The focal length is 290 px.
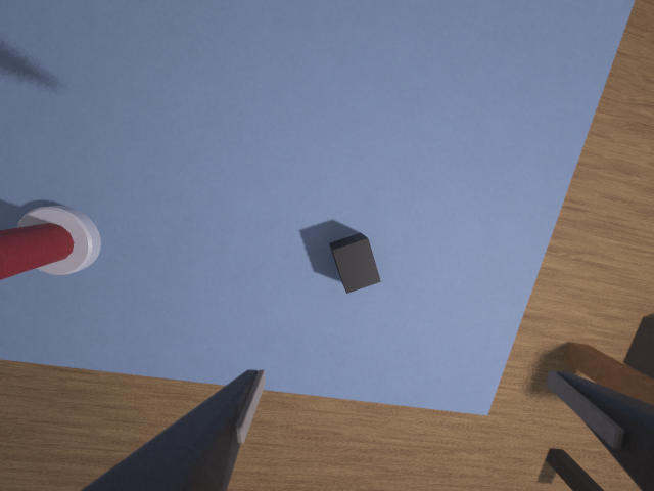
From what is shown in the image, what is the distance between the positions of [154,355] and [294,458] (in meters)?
1.451

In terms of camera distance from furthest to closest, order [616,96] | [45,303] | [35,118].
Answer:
[616,96] → [45,303] → [35,118]

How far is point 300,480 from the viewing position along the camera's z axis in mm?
1551

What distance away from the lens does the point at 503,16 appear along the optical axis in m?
0.385

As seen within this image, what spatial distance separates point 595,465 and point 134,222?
2.679 m

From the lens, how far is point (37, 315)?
40.5cm

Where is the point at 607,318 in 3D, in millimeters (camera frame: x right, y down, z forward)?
(1489, 388, 1531)

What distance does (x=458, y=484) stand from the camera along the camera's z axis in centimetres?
166.3

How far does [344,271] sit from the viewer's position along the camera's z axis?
0.386 metres

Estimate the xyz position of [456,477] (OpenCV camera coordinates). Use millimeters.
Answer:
(740, 1324, 1651)

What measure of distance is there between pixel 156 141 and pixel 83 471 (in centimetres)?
188.9

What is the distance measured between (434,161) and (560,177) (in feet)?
0.662

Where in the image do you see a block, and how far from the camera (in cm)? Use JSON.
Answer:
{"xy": [355, 262], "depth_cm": 38.5}

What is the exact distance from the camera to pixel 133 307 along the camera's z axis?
416mm

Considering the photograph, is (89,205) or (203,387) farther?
(203,387)

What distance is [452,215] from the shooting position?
43.4cm

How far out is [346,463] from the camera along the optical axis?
61.36 inches

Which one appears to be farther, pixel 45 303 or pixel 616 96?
pixel 616 96
